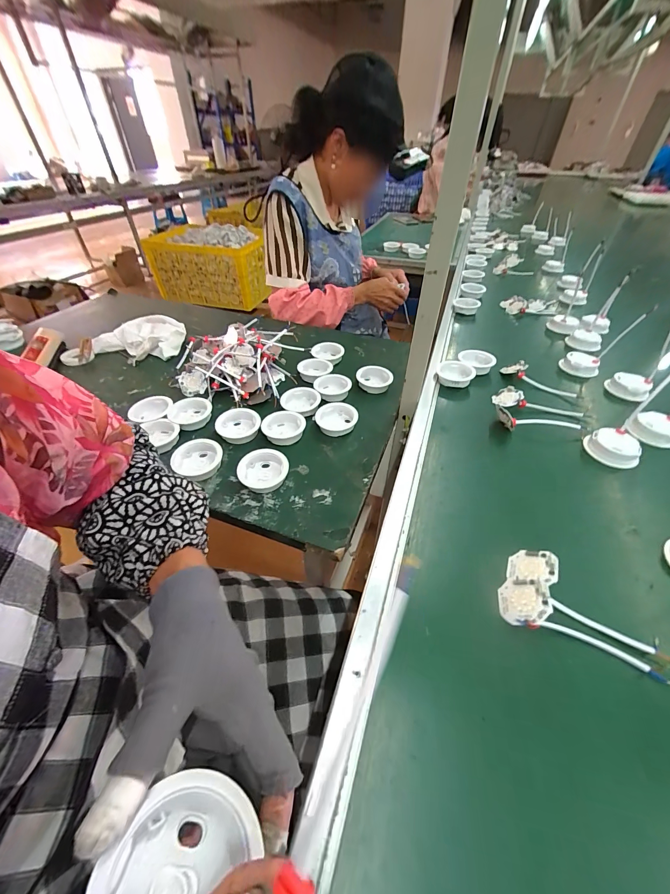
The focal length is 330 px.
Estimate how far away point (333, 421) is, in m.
0.563
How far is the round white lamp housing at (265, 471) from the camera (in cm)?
48.6
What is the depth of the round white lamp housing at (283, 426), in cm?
55.6
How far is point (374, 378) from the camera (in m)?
0.657
